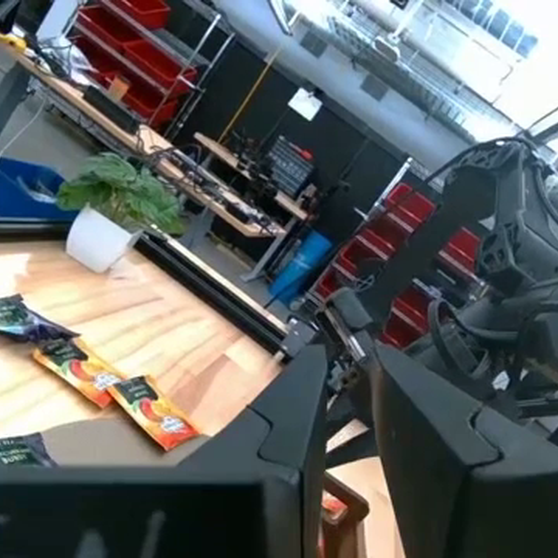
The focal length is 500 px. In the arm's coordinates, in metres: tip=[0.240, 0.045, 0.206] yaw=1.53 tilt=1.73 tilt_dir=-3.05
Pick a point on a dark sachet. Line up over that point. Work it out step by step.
Dark sachet: pixel (2, 315)
Spot straight below the gripper: below the image
Offset right in the image: about -0.179 m
Offset up in the image: about 0.305 m
Image right, in the arm's axes = (cos(yaw), sin(yaw)) = (cos(1.53), sin(1.53)) = (0.041, 0.999)
Image up, in the arm's axes = (-sin(yaw), cos(yaw)) = (-0.999, 0.041)
Move = offset right * image right + offset up * image up = -0.179 * (0.041, 0.999) + 0.305 * (-0.999, 0.041) = (-0.312, -0.166) m
Target = tip + move = (0.240, 0.045) + (-0.312, -0.166) = (-0.072, -0.121) m
Distance to move = sqrt((-0.312)^2 + (-0.166)^2) = 0.353 m
Lined up before the move (within 0.02 m)? 0.353 >= 0.02, so no
